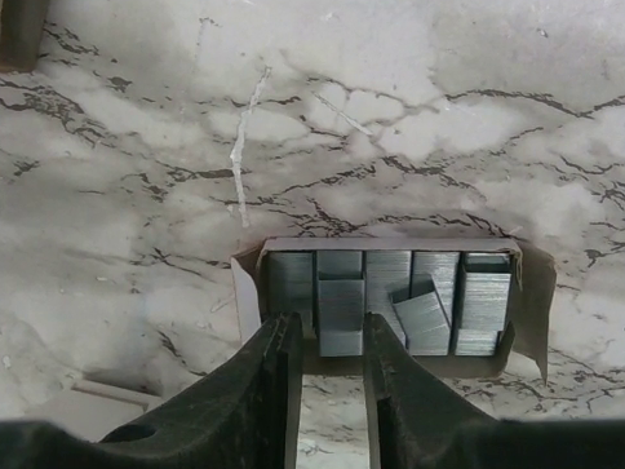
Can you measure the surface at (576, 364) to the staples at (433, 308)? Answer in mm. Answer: Looks like 57 millimetres.
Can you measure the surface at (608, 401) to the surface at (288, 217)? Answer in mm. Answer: Looks like 121 millimetres.
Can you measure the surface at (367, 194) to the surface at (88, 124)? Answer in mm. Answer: Looks like 74 millimetres.
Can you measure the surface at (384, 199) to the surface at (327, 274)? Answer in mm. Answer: Looks like 25 millimetres.
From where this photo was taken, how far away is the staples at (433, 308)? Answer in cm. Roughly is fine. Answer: 15 centimetres.
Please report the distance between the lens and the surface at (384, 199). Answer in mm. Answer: Close to 150 millimetres.
